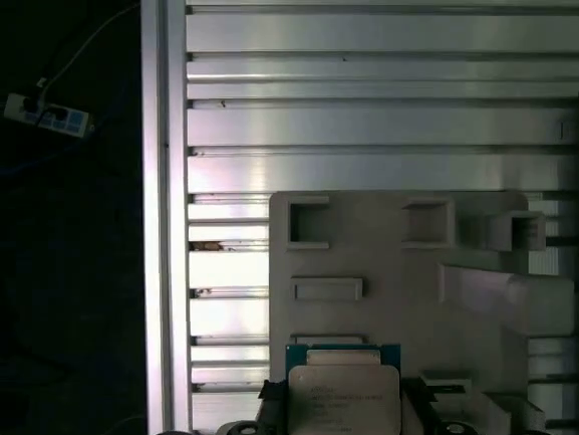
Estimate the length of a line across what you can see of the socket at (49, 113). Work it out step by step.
True size ≈ 7.1 cm
Opposite edges: (46, 128), (52, 104)
Apparent size = √((52 - 46)² + (128 - 104)²) = 25 px
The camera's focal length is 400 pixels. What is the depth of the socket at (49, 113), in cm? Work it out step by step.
Distance from the camera = focal length × true size / apparent size = 400 × 7.1 / 25 = 113.6 cm
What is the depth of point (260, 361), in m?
0.335
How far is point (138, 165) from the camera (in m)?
1.128
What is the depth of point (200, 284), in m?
0.333
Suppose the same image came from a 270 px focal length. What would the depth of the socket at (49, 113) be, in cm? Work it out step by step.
Distance from the camera = focal length × true size / apparent size = 270 × 7.1 / 25 = 76.7 cm
